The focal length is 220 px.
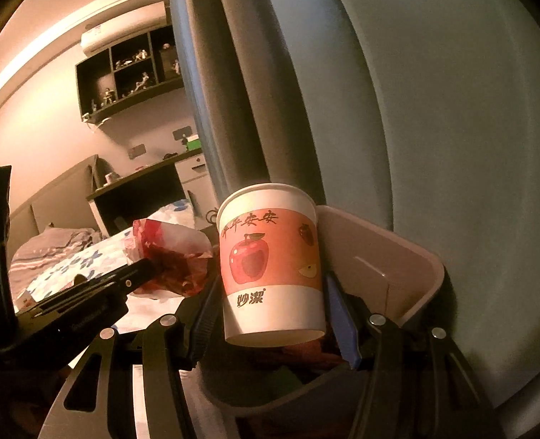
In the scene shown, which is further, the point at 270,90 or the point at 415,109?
the point at 270,90

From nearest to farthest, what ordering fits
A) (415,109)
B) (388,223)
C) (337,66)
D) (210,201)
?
(415,109) → (337,66) → (388,223) → (210,201)

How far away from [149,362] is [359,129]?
0.252 m

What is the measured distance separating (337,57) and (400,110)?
0.092 metres

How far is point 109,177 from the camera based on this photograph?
1313mm

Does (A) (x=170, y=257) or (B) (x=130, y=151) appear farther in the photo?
(B) (x=130, y=151)

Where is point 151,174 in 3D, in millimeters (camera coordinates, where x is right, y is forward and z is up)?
(-858, 1415, 329)

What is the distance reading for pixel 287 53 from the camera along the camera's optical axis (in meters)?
0.264

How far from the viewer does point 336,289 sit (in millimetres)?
97

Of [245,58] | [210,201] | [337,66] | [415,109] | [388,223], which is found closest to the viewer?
[415,109]

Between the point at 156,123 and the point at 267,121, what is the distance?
71.96 inches

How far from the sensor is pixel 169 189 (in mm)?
1466

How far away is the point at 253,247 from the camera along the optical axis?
109 mm

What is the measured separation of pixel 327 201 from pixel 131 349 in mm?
326

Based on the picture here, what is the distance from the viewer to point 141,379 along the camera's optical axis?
154mm

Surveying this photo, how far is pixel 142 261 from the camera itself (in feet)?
0.499

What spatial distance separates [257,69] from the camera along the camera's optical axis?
28.1 centimetres

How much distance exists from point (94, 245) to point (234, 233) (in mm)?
767

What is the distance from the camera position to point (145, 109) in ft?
5.170

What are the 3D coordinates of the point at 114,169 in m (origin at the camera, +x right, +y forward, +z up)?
(-1.421, 1.622, 0.465)

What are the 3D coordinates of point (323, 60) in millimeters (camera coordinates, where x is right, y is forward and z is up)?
(60, 199, 181)

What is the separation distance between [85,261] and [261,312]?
688 millimetres

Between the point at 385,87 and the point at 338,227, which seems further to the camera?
the point at 338,227
